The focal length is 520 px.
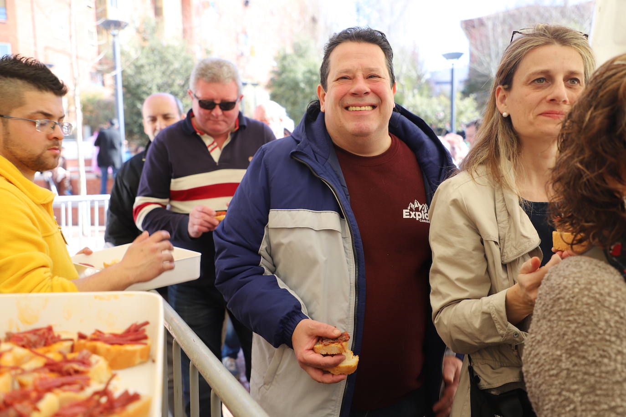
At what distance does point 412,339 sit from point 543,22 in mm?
1362

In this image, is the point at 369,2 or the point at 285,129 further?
the point at 369,2

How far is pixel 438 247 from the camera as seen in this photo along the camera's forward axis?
1854 mm

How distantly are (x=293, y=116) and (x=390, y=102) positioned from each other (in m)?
27.1

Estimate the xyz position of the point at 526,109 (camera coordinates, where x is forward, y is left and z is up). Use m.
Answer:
(1.87, -0.77, 0.36)

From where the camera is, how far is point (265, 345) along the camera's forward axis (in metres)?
2.22

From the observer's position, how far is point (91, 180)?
18.0 metres

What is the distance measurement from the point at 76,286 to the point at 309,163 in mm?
995

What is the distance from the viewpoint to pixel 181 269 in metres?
2.43

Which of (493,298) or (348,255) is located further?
(348,255)

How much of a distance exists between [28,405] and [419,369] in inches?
67.1

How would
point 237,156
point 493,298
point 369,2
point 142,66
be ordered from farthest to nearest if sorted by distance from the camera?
point 369,2 > point 142,66 > point 237,156 > point 493,298

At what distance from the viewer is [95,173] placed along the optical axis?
19125 mm

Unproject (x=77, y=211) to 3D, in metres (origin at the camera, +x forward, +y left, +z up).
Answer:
(8.75, 3.94, -0.06)

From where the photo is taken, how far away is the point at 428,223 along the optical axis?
7.43 ft

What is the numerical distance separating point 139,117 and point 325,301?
2378 centimetres

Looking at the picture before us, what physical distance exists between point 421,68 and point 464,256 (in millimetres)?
31852

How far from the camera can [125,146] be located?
19.7m

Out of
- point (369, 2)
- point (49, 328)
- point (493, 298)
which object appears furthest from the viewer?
point (369, 2)

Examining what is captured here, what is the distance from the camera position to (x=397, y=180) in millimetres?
2344

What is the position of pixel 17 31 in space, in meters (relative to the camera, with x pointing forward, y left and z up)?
(23.11, 13.06, 7.83)

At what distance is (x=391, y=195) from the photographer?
2297mm

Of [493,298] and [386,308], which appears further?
[386,308]
